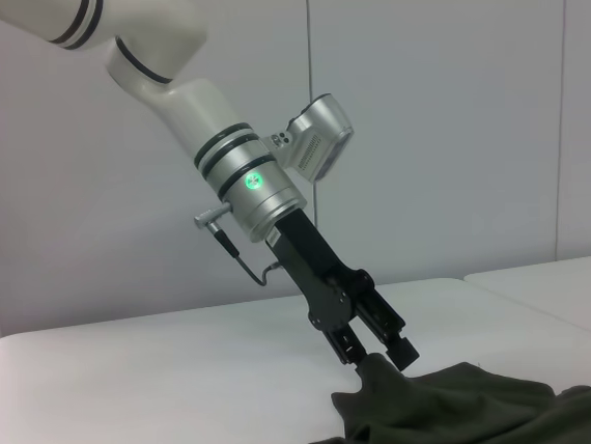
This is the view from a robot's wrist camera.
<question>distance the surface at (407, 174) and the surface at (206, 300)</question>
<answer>Just about 13.1 inches.</answer>
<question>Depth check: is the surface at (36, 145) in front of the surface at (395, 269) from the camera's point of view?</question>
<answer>yes</answer>
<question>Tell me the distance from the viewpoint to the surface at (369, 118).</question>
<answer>The depth is 34.3 inches.</answer>
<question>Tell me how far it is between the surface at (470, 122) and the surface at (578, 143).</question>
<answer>Around 7.5 inches, point to point.</answer>
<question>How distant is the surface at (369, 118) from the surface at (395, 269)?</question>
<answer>It's about 8.7 inches.</answer>
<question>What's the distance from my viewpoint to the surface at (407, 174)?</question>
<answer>35.3 inches, roughly.</answer>
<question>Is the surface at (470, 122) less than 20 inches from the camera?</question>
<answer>no</answer>
